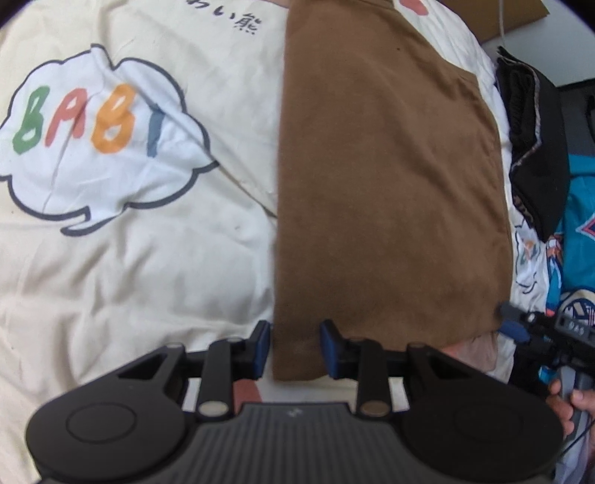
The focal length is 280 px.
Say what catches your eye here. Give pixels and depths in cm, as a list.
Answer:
- long folded brown fabric garment (387,179): 17.9 cm

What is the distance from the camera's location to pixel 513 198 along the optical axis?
0.294 m

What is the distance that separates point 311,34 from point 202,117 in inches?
4.37

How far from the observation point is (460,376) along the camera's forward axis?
7.0 cm

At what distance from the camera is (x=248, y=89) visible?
155 millimetres

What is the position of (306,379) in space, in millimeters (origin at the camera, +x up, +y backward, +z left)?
(-71, -161, -8)

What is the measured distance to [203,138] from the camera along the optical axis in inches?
5.55

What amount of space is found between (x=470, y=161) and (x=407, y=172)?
0.108 m

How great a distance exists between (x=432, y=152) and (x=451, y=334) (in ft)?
0.529

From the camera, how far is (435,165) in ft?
0.644

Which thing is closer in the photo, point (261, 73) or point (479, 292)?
point (261, 73)

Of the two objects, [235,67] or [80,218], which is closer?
[80,218]

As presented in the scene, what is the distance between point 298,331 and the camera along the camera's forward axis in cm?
15.9

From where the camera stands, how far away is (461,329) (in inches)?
8.59

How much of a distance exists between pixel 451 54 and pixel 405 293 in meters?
0.360

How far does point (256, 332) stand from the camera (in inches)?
4.76

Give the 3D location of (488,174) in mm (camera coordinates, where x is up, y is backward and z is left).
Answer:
(97, -230, -210)

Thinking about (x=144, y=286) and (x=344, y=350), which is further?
(x=144, y=286)
